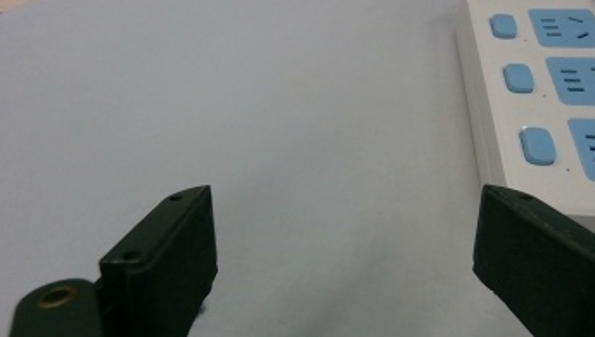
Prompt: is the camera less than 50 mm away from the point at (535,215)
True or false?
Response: false

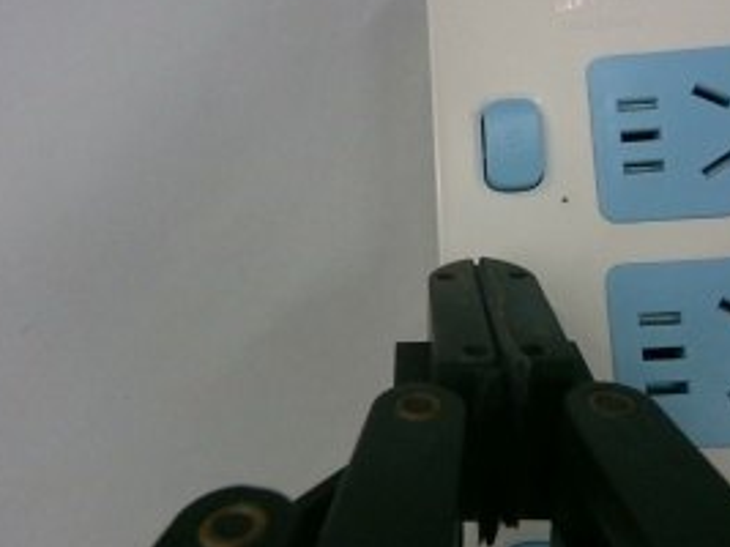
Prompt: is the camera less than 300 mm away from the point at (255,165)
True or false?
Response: true

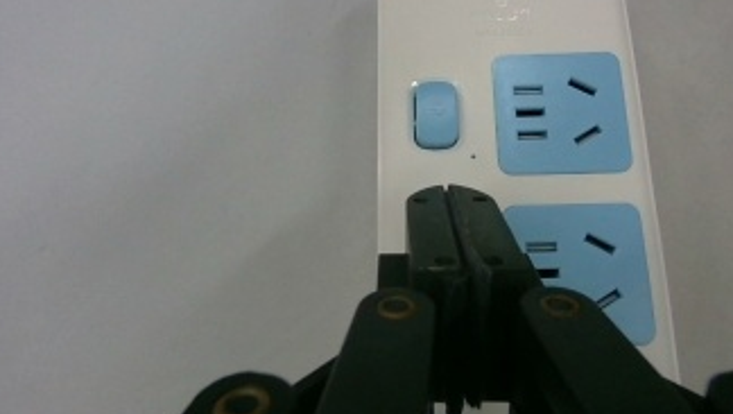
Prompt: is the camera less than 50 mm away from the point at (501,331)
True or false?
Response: false

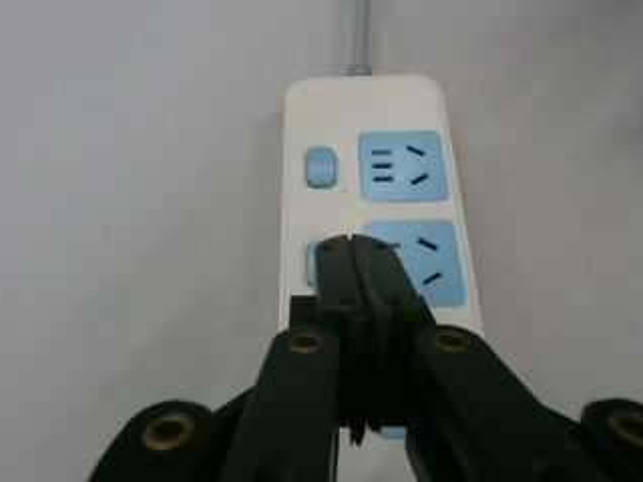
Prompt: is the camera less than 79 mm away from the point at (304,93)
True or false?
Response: false

